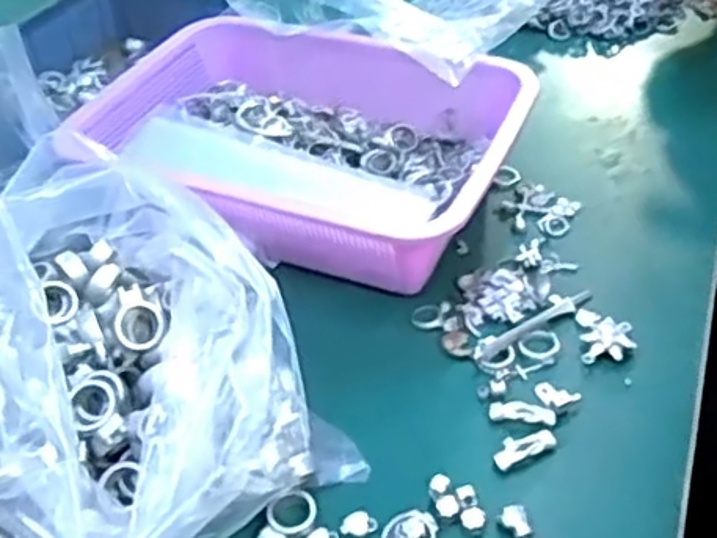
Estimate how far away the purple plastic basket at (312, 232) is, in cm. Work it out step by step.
Endpoints: (85, 104), (478, 208)
Real size ≈ 30.7 cm
Apparent size = √((478 − 85)² + (208 − 104)²) = 407 px
Focal length ≈ 900 px
Depth = focal length × real size ÷ apparent size = 900 × 30.7 ÷ 407 = 67.9 cm
